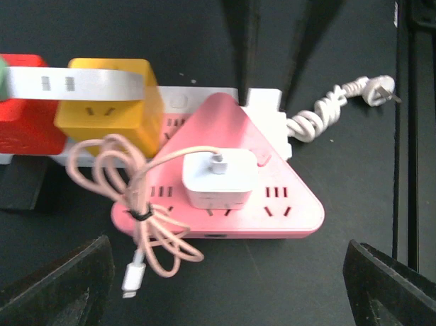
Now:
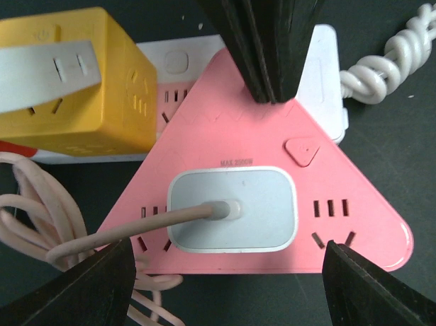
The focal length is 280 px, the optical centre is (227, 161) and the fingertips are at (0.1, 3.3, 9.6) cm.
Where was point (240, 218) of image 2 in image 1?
[225, 174]
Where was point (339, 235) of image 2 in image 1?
[281, 208]
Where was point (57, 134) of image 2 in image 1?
[105, 128]
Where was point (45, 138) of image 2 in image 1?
[94, 130]
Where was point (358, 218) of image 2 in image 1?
[292, 199]
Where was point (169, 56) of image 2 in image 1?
[174, 96]
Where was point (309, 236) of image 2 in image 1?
[262, 208]
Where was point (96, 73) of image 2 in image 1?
[142, 93]
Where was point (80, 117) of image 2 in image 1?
[124, 119]
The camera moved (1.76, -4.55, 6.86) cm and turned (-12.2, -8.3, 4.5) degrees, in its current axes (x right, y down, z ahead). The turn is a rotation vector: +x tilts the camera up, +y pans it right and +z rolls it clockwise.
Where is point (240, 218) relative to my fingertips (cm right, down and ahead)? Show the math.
Match in image 1: (225, 174)
Lens distortion: small
With the camera's turn undone = (225, 174) rotated by (12.2, 8.3, -4.5) degrees = (265, 112)
Disparity in y = 112 − 218 = -106 px
Pixels from centre = 112 − 161 = -49 px
Depth = (focal length × move down − pixels from centre × move ahead) ÷ disparity = (280 × (-4.55) − (-49) × 6.86) ÷ (-106) = (-1274 − (-336.14)) ÷ (-106) = -937.86 ÷ (-106) = 8.8 cm
Right of the camera = (x − centre x) × depth ÷ focal length = (240 − 227) × 8.8 ÷ 280 = 0.4 cm
Down from the camera = (y − centre y) × depth ÷ focal length = (218 − 161) × 8.8 ÷ 280 = 1.8 cm
From the fingertips = (right, down, depth) − fingertips = (0.4, 1.8, 8.8) − (0.1, 3.3, 9.6) = (0.3, -1.5, -0.8) cm
Between the fingers? maybe
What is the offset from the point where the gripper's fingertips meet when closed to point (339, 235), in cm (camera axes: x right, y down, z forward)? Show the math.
Match in image 1: (281, 208)
Lens distortion: small
With the camera's turn undone = (281, 208) rotated by (12.2, 8.3, -4.5) degrees = (325, 142)
Disparity in y = 142 − 235 = -93 px
Pixels from centre = 142 − 161 = -19 px
Depth = (focal length × move down − pixels from centre × move ahead) ÷ disparity = (280 × (-4.55) − (-19) × 6.86) ÷ (-93) = (-1274 − (-130.34)) ÷ (-93) = -1143.66 ÷ (-93) = 12.3 cm
Right of the camera = (x − centre x) × depth ÷ focal length = (339 − 227) × 12.3 ÷ 280 = 4.9 cm
Down from the camera = (y − centre y) × depth ÷ focal length = (235 − 161) × 12.3 ÷ 280 = 3.3 cm
From the fingertips = (right, down, depth) − fingertips = (4.9, 3.3, 12.3) − (0.1, 3.3, 9.6) = (4.8, 0.0, 2.7) cm
Between the fingers? no
